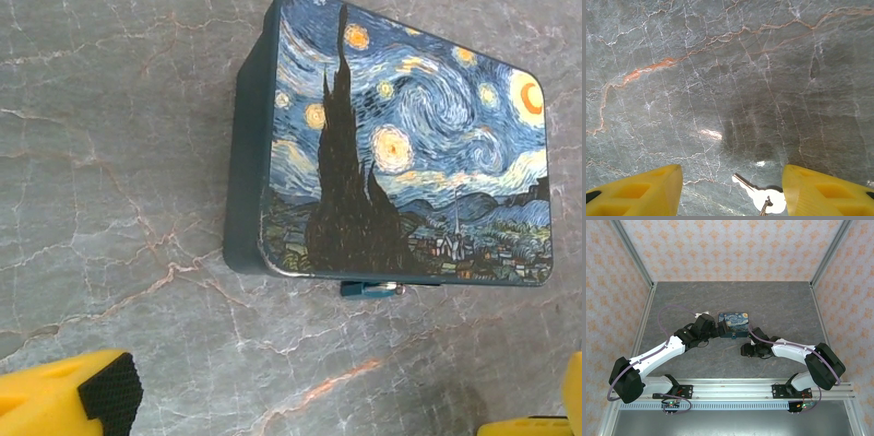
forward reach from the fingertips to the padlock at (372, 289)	0.12 m
